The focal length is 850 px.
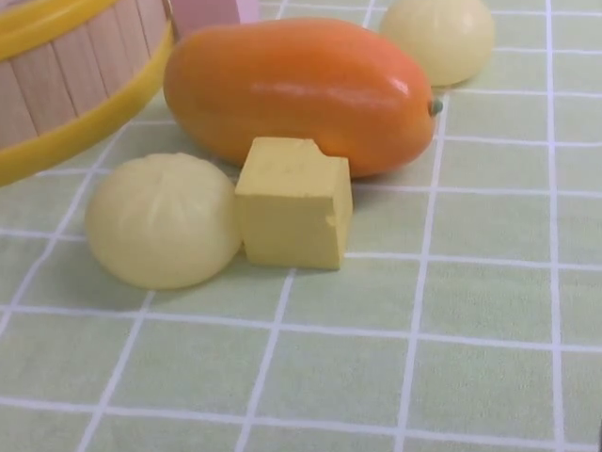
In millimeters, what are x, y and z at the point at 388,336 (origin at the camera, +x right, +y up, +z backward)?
(29, -36, -279)

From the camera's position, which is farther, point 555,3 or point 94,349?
point 555,3

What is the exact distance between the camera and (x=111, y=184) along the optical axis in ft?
0.998

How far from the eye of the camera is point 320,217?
0.293 metres

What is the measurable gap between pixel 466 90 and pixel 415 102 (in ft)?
0.284

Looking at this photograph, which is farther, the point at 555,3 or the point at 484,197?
the point at 555,3

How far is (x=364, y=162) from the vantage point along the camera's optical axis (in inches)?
12.54

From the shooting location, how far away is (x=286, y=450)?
0.250m

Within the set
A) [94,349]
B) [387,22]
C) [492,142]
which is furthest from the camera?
[387,22]

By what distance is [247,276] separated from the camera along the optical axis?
30.9 cm

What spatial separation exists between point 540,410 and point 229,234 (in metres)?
0.121

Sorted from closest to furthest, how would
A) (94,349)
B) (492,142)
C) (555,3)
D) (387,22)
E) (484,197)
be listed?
(94,349), (484,197), (492,142), (387,22), (555,3)

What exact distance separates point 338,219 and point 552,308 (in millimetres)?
79

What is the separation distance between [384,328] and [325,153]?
72 mm

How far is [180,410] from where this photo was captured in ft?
0.876

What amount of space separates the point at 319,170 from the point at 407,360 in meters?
0.072

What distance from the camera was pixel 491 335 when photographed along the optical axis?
0.273 metres

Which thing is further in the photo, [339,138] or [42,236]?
[42,236]

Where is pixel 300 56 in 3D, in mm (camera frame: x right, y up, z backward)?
(0, 62, -317)

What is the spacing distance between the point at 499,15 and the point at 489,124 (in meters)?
0.099

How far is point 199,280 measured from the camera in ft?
0.999

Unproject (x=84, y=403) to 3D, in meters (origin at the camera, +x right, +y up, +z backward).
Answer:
(-0.068, -0.056, -0.274)

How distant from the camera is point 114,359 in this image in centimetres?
28.7
